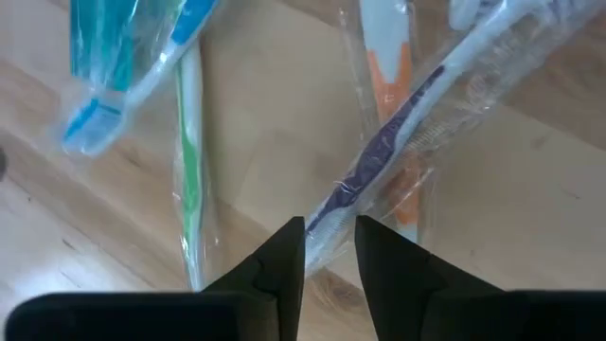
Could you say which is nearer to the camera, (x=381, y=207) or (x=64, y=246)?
(x=381, y=207)

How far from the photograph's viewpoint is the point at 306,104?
0.391 feet

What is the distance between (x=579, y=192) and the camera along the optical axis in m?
0.095

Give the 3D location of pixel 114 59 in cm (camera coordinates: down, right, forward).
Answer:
(-4.8, -8.0, 12.8)

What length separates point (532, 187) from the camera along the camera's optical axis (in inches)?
3.89

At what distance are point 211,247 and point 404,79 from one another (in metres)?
0.118

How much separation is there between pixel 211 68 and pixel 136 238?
4.23 inches

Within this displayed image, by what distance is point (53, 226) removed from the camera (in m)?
0.200

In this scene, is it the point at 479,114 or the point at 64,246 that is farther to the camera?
the point at 64,246

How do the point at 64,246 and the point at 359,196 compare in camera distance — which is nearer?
the point at 359,196

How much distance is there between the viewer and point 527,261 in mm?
105

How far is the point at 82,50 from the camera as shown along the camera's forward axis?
130 millimetres

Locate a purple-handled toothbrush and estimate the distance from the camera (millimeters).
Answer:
[380,162], 105 millimeters

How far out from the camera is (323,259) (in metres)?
0.130

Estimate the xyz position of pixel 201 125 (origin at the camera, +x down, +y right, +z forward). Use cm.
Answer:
(-2.1, -4.5, 13.3)

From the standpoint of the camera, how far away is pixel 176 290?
0.171 m

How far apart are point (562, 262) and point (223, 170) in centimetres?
13.3

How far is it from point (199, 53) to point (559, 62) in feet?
0.407
